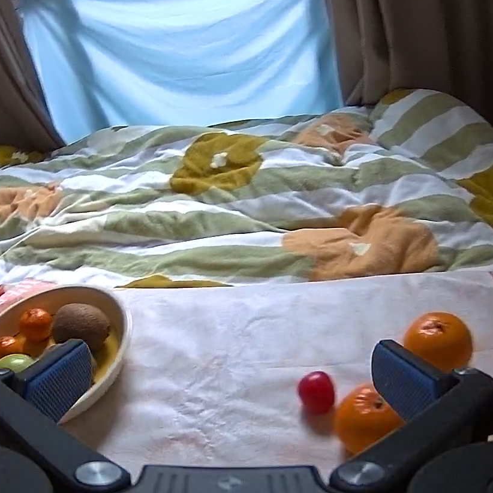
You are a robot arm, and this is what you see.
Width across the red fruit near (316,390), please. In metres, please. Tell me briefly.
Just about 0.028 metres.
